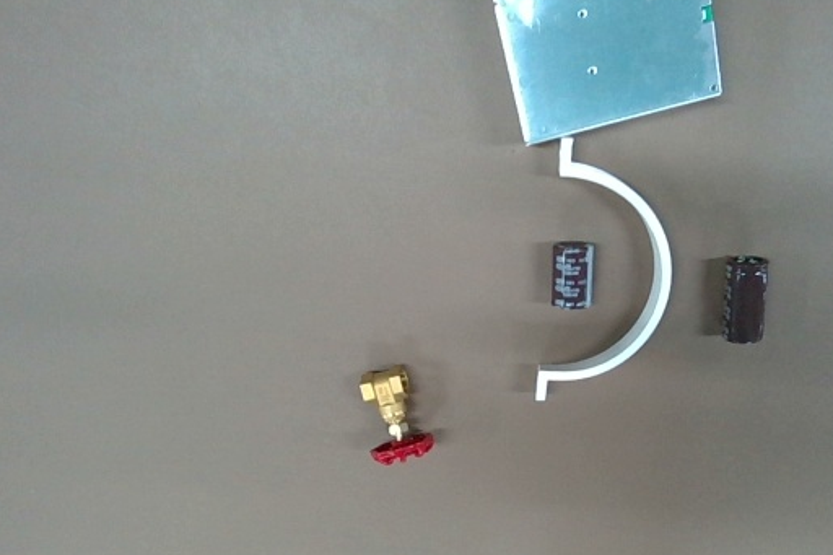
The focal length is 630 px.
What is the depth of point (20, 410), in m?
0.54
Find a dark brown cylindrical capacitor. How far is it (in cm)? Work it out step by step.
Pixel: (744, 270)
Edge pixels: (742, 343), (747, 257)
Span in pixels = √((747 - 742)² + (343 - 257)²) = 86 px
Physical span ≈ 6.4 cm
Depth = focal length × physical span / span in pixels = 630 × 6.4 / 86 = 46.9 cm
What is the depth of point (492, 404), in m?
0.53
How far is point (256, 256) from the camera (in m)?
0.49
